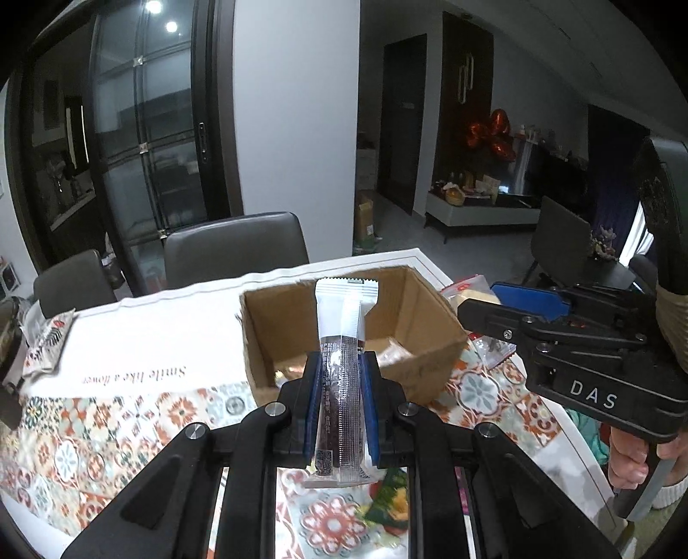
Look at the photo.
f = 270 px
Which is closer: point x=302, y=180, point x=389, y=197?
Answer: Of point x=302, y=180 and point x=389, y=197, the one in front from the camera's view is point x=302, y=180.
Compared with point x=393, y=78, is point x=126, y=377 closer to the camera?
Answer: Yes
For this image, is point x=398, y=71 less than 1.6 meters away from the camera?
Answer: No
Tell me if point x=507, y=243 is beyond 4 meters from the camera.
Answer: No
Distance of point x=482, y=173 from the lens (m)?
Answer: The z-distance from the camera to point x=482, y=173 is 2.32 meters.
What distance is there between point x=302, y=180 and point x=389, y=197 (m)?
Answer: The real-world distance between point x=302, y=180 and point x=389, y=197 is approximately 2.24 meters.
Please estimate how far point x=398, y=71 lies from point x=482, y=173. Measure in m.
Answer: Measured in 3D, the distance from point x=398, y=71 to point x=482, y=173 is 1.55 meters.
